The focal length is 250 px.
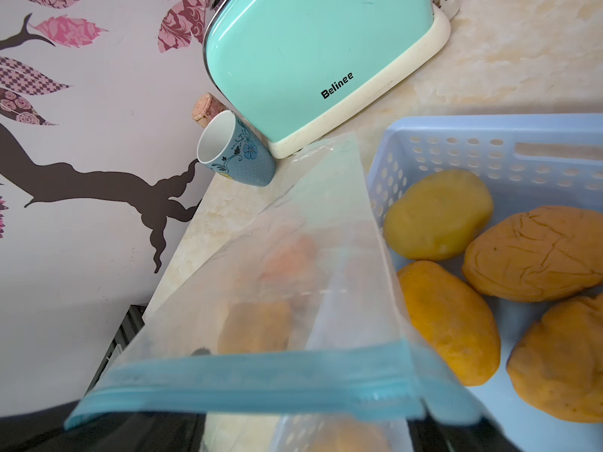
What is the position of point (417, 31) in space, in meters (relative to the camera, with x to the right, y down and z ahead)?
(0.131, -0.205, 0.277)

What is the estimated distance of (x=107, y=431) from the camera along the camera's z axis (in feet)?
0.237

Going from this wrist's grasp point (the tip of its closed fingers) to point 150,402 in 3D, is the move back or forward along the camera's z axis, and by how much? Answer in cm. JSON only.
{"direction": "back", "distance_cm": 2.6}

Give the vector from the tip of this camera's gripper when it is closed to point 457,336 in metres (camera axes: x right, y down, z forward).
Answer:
(0.105, 0.023, 0.078)

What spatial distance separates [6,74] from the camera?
340 mm

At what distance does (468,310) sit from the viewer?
7.06 inches

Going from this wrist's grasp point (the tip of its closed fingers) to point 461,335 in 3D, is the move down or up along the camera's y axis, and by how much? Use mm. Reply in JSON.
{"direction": "down", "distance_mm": 22}

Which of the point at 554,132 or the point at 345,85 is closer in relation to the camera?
the point at 554,132

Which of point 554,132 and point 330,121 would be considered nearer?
point 554,132

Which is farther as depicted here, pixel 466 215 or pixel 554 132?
pixel 466 215

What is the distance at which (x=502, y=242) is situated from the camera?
17.2 cm

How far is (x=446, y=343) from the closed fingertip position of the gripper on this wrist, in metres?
0.129

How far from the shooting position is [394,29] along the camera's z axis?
0.889 ft

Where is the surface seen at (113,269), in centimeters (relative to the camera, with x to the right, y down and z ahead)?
(-37.4, 8.1, 51.2)

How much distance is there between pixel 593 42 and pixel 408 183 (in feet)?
0.659

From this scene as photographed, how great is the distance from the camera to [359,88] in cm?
31.6

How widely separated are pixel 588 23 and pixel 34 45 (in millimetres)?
655

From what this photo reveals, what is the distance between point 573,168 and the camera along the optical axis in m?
0.174

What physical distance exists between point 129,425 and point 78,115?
1.662ft

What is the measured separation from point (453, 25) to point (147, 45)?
476 millimetres

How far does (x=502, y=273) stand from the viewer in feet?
0.560

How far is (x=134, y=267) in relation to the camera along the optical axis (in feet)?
1.768

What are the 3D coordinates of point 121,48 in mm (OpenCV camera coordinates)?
(-294, -271, 408)

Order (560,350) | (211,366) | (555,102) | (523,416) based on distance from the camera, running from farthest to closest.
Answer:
1. (555,102)
2. (523,416)
3. (560,350)
4. (211,366)

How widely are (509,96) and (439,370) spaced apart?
28.8 cm

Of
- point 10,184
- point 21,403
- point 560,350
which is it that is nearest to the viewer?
point 560,350

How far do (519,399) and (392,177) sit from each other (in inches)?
7.17
